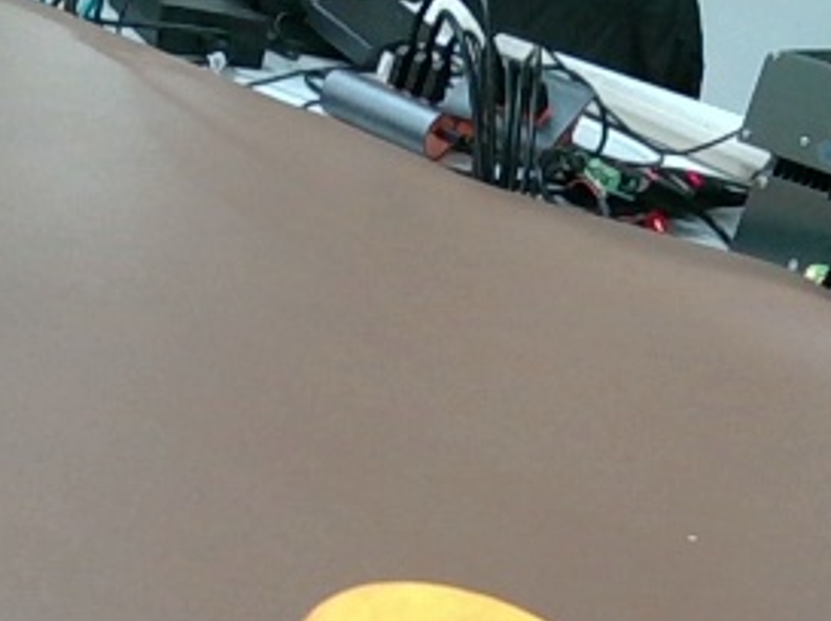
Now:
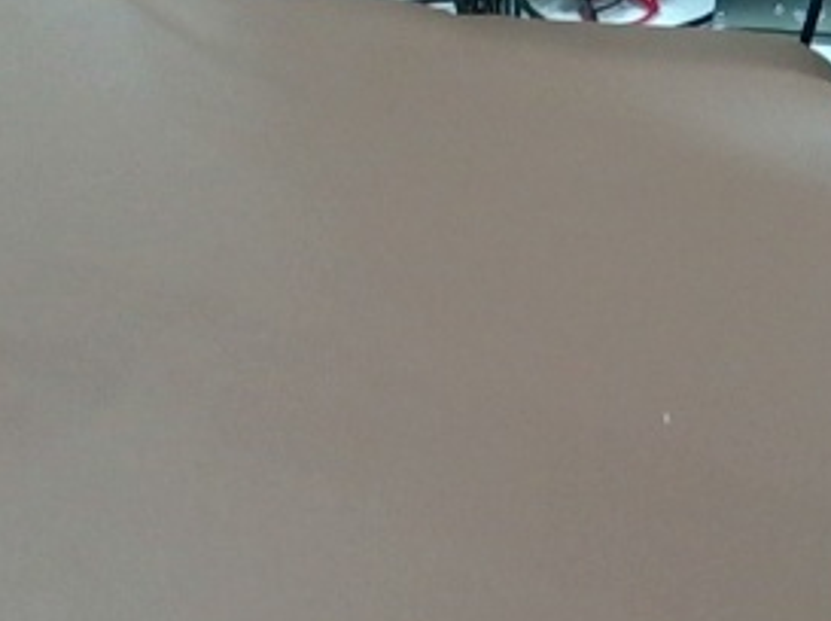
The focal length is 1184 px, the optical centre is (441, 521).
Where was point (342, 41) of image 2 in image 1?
[353, 160]
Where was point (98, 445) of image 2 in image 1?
out of view
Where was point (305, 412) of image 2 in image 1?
[256, 413]
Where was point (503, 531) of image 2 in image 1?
[491, 588]
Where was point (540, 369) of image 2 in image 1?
[545, 454]
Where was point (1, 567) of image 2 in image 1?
out of view
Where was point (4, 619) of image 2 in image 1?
out of view
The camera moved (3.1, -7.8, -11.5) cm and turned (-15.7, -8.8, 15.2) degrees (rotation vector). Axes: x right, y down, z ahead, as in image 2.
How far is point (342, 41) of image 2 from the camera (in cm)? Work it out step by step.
Same point in image 1: (353, 160)
Lens distortion: small
With the camera's turn undone = (353, 160) rotated by (15.7, 8.8, -15.2) degrees = (385, -213)
Disparity in y = -213 − 41 = -254 px
Pixels from centre = -213 − 521 = -734 px
Depth = (focal length × move down − pixels from centre × move ahead) ÷ disparity = (1184 × (-7.8) − (-734) × (-11.5)) ÷ (-254) = (-9235.2 − 8441) ÷ (-254) = -17676.2 ÷ (-254) = 69.6 cm
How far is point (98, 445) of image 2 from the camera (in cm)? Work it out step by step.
Same point in image 1: out of view, so can't triangulate
Estimated depth ≈ 45.6 cm
